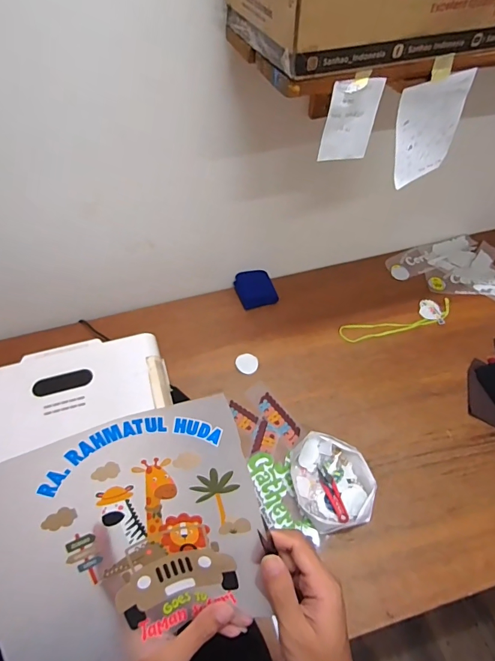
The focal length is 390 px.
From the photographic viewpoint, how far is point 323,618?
28.4cm

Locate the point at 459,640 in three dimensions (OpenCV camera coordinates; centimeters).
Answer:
(72.1, 106.2, 130.4)

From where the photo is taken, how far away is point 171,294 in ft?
3.859

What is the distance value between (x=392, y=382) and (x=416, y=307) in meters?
0.285

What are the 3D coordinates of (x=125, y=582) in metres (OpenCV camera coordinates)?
(-0.098, 0.201, 0.294)

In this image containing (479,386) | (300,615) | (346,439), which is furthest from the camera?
(479,386)

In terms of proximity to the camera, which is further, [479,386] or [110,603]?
[479,386]

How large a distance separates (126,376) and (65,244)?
1.324ft

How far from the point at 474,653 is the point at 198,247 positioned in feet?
5.290

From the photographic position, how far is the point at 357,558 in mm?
756

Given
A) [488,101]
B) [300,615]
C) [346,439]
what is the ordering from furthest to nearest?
[488,101]
[346,439]
[300,615]

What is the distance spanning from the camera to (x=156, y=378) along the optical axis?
814 mm

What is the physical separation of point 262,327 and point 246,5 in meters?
0.711

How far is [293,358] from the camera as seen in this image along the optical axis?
3.476ft

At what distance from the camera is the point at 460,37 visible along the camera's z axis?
55.8cm

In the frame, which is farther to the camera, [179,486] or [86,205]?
[86,205]

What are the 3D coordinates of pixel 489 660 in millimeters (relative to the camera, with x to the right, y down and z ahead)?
(805, 1104, 1275)

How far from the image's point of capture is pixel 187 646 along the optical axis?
299 millimetres

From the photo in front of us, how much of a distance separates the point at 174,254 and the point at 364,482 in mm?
763

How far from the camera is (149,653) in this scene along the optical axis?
0.298m

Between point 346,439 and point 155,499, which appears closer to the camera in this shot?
point 155,499

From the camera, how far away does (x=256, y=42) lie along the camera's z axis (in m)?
0.600

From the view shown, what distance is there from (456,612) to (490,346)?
3.233 ft
